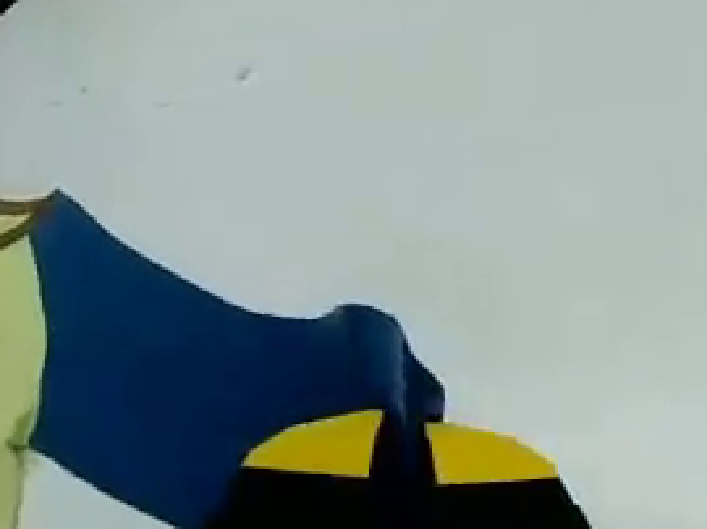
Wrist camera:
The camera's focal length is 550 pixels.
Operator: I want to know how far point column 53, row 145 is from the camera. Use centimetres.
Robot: 48 cm.
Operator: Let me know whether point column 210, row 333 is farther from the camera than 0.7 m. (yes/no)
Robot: No.
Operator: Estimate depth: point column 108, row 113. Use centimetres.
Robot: 49 cm.
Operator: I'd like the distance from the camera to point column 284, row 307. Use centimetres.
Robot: 31 cm.
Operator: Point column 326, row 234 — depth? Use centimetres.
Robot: 34 cm.
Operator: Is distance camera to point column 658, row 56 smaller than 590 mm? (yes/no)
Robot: Yes.
